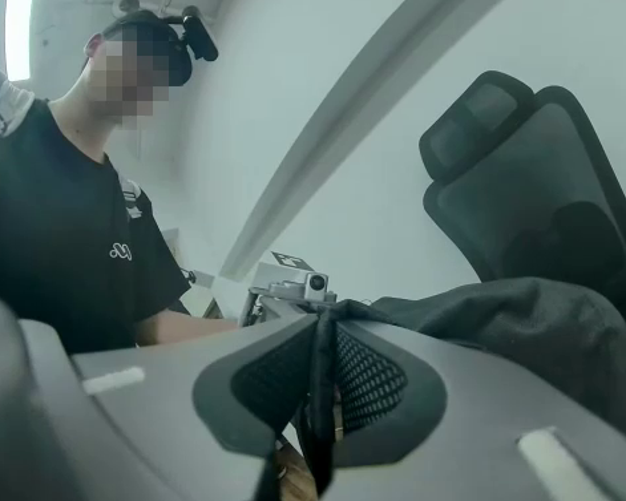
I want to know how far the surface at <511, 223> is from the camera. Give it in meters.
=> 0.401 meters
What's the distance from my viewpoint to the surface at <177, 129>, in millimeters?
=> 1842 millimeters
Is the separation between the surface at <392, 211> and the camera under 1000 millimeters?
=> yes
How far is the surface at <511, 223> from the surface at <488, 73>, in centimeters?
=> 42.0 centimeters
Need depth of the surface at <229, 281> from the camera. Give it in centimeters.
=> 200.0 centimeters
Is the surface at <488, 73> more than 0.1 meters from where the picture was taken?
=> yes
